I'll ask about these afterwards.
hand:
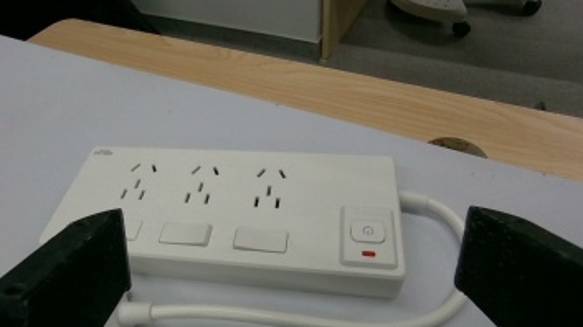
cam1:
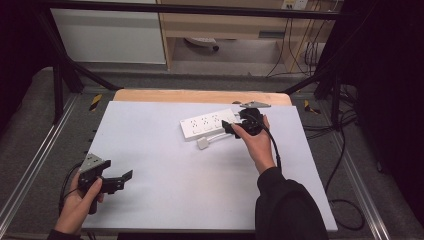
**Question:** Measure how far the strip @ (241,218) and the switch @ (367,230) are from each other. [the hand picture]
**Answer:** 2.8 in.

